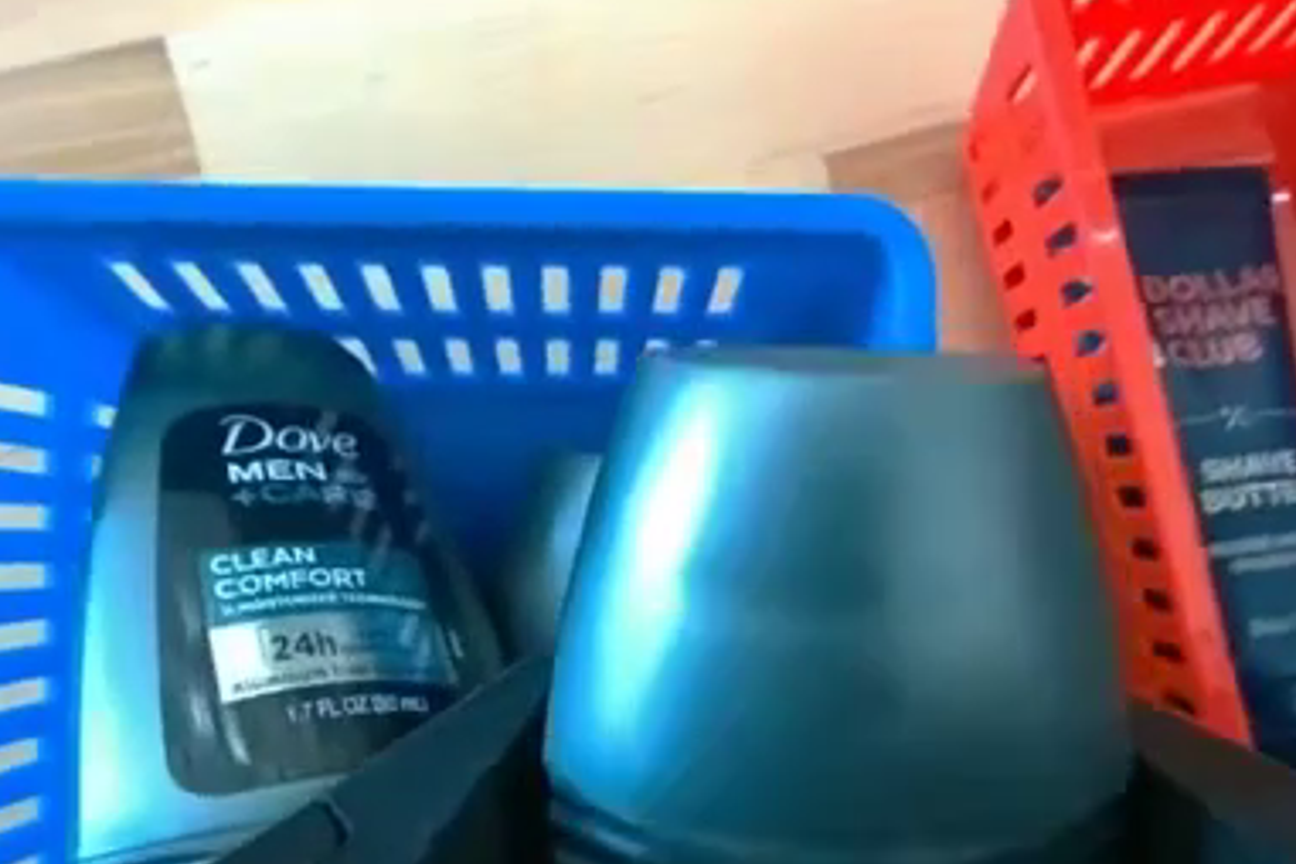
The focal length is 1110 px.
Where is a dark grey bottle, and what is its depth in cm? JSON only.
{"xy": [831, 576], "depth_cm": 7.3}
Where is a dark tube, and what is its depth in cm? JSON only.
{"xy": [1236, 406], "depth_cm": 16.6}
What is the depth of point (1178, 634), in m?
0.13
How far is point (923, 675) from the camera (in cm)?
7.2
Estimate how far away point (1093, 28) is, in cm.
15.8
